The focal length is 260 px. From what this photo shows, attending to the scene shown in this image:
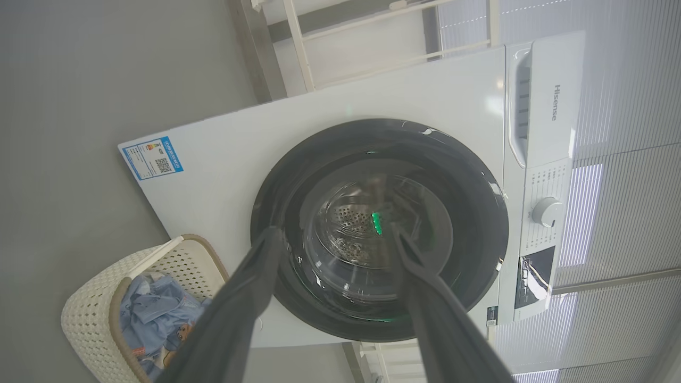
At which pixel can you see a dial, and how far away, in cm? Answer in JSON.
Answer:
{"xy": [547, 212], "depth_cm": 44.4}

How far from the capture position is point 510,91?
378 mm

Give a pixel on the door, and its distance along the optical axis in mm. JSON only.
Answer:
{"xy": [479, 213], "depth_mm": 438}

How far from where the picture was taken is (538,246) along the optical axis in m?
0.489

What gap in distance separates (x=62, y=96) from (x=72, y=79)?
0.137 feet

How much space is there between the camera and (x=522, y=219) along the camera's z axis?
0.466 m

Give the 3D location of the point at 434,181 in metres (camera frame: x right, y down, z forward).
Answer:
(0.159, -0.006, 0.437)

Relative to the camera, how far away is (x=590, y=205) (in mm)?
1187

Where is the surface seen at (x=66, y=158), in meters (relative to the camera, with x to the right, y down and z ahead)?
(-0.437, -0.044, 0.405)

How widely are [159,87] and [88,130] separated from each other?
22.9cm

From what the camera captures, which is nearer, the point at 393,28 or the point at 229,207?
the point at 229,207

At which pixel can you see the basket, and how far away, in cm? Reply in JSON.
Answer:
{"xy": [85, 330], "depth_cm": 33.1}

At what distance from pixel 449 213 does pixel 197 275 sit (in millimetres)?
506

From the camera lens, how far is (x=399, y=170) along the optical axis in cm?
44.1

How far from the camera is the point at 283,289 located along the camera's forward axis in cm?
53.1

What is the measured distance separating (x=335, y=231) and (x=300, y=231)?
84 mm

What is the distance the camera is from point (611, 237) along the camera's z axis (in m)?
1.219

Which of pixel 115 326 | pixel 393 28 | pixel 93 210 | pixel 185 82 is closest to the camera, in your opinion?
pixel 115 326

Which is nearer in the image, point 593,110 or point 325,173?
point 325,173

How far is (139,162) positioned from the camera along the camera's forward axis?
0.485 meters
